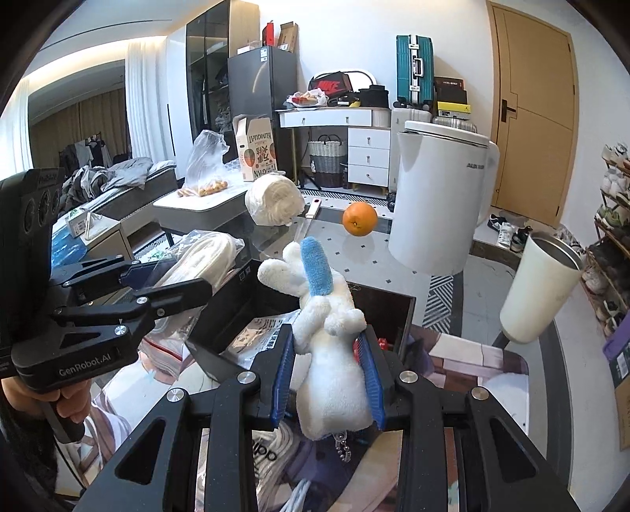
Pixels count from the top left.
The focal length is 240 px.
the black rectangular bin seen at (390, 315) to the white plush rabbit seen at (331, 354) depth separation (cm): 12
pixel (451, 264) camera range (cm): 35
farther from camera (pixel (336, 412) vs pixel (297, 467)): pixel (297, 467)
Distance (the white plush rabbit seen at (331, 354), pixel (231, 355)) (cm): 16
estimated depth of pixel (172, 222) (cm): 105
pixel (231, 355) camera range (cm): 22
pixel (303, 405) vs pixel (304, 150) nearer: pixel (303, 405)
